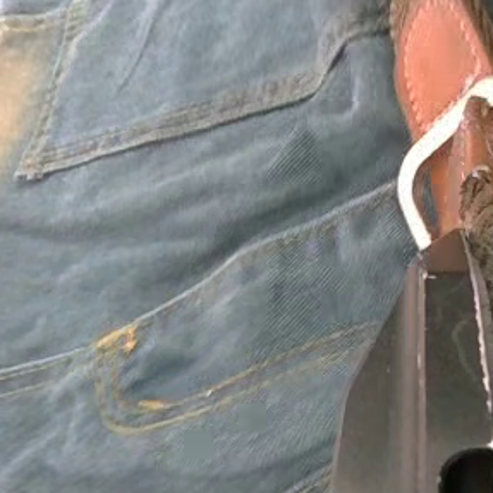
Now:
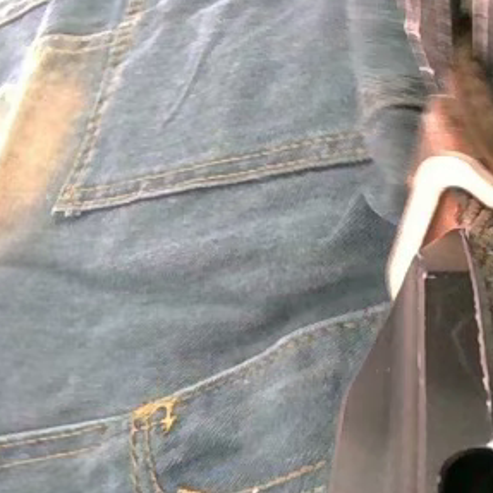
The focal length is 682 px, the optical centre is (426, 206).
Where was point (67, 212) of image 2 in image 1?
[29, 175]
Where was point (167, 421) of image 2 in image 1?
[129, 345]
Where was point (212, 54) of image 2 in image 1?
[161, 20]
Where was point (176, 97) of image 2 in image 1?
[129, 62]
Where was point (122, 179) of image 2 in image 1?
[81, 141]
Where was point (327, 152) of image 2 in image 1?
[268, 96]
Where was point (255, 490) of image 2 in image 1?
[208, 392]
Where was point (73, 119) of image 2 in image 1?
[31, 92]
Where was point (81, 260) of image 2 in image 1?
[44, 216]
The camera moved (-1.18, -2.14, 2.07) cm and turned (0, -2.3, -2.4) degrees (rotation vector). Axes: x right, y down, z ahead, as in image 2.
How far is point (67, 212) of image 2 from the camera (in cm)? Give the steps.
Same point in image 1: (29, 175)
Lens distortion: small
With the camera's turn undone = (29, 175) rotated by (0, 2.3, 2.4) degrees = (66, 160)
Disparity in y = 160 - 212 = -52 px
Pixels from centre = 160 - 206 = -46 px
Depth = (focal length * move down - pixels from centre * move ahead) / disparity = (682 * (-2.14) - (-46) * 2.07) / (-52) = (-1459.48 - (-95.22)) / (-52) = -1364.26 / (-52) = 26.2 cm
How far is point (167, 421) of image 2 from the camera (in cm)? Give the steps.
Same point in image 1: (129, 345)
Lens distortion: small
With the camera's turn undone = (129, 345) rotated by (0, 2.3, 2.4) degrees = (156, 331)
Disparity in y = 331 - 421 = -90 px
Pixels from centre = 331 - 206 = 125 px
Depth = (focal length * move down - pixels from centre * move ahead) / disparity = (682 * (-2.14) - 125 * 2.07) / (-90) = (-1459.48 - 258.75) / (-90) = -1718.23 / (-90) = 19.1 cm
